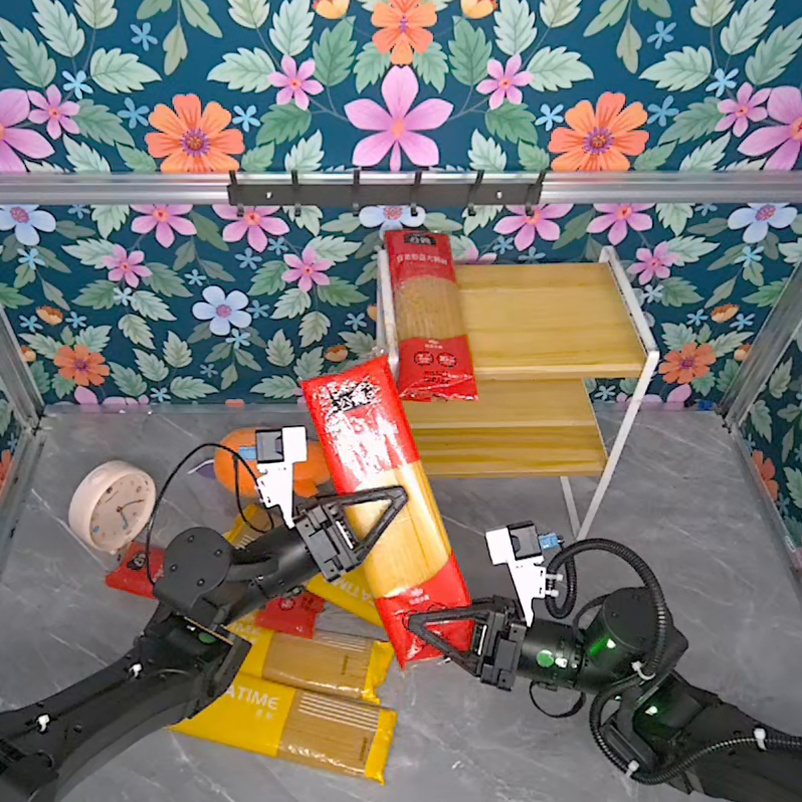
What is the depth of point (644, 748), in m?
0.62
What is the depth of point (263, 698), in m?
0.90
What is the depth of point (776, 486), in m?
1.17
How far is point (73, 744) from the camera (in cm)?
49.1
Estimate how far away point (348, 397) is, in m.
0.68
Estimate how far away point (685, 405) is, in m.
1.26
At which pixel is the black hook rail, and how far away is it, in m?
(293, 197), 0.933 m
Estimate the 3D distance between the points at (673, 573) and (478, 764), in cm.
39.9
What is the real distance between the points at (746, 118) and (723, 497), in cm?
52.5
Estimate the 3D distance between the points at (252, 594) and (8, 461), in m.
0.76
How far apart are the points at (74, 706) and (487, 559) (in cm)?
36.9
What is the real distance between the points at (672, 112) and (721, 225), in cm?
19.2
